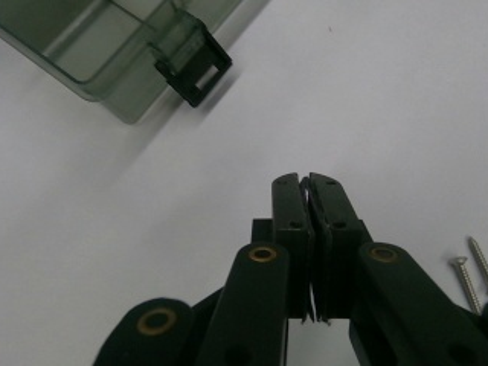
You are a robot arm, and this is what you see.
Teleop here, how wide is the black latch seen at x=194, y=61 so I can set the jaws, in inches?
Approx. 1.2 inches.

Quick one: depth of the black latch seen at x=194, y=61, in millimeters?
Approx. 138 millimeters.

